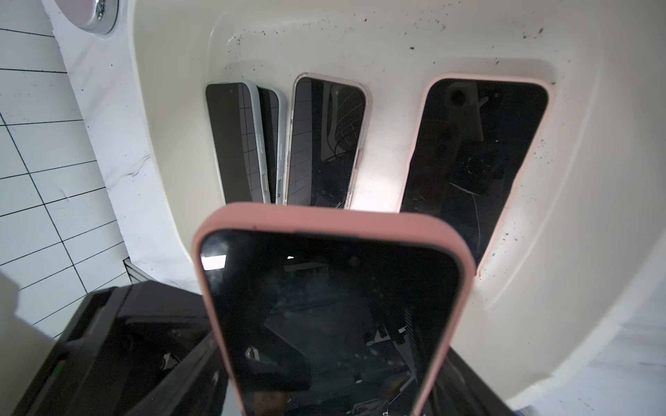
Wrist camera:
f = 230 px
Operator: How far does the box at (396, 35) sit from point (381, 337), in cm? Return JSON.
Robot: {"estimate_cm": 19.2}
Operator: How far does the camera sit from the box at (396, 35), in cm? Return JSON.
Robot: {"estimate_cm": 17.5}
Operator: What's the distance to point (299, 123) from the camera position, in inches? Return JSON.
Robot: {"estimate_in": 9.0}
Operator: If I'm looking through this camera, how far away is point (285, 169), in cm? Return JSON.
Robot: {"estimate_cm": 26.5}
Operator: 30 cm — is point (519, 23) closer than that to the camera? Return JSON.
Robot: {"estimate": true}
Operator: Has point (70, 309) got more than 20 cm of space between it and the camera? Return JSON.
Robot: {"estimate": true}
